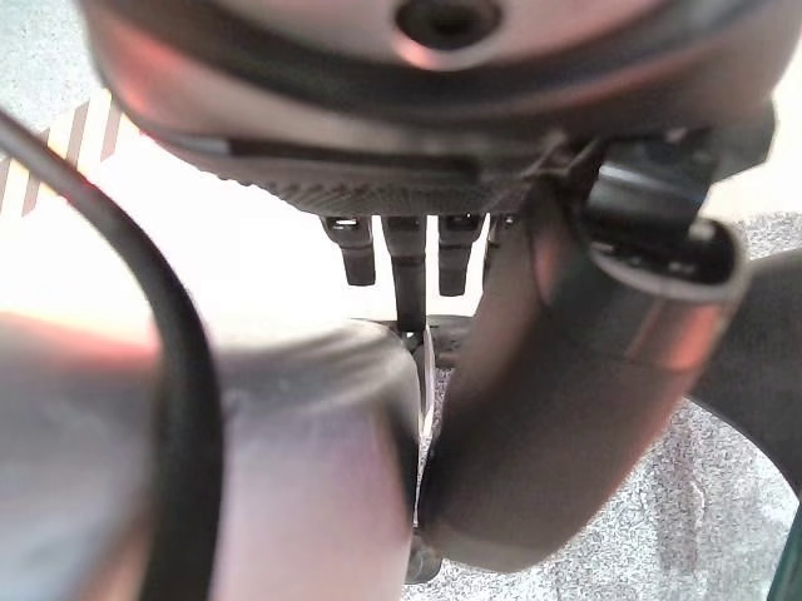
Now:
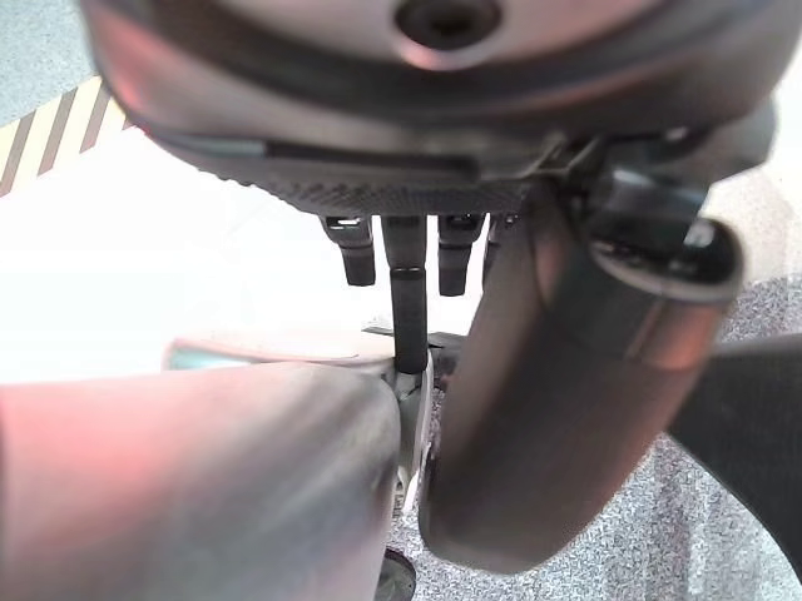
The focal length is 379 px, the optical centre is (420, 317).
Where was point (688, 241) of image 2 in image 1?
on the gripper
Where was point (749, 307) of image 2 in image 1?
hidden
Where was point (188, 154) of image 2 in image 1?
on the gripper
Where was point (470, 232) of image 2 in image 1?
on the gripper
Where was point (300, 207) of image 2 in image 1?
on the gripper
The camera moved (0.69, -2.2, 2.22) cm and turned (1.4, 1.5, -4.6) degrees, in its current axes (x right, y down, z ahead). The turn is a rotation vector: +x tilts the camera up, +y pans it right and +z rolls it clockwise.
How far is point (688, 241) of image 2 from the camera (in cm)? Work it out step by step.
Match in image 1: it moves with the camera, so can't triangulate
Depth ≈ 5.5 cm
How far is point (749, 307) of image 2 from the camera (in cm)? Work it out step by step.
Match in image 1: hidden, so can't triangulate
Depth ≈ 50.0 cm
